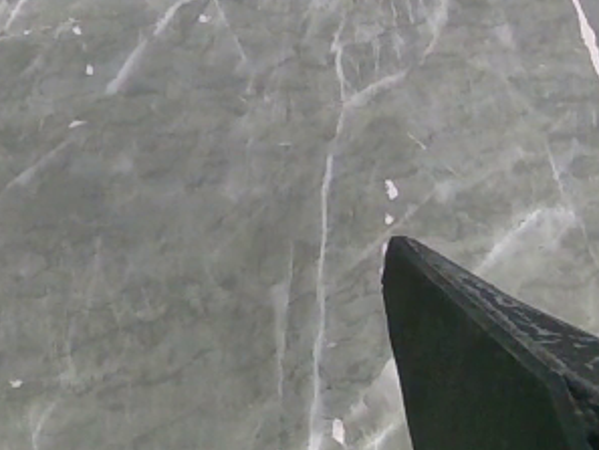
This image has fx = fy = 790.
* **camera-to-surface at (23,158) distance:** 241 millimeters.
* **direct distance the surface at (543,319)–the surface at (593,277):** 187 millimeters.
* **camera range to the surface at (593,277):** 288 millimeters.
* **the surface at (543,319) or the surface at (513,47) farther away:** The surface at (513,47).
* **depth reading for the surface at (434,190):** 281 millimeters.
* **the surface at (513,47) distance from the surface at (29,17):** 183 millimeters.
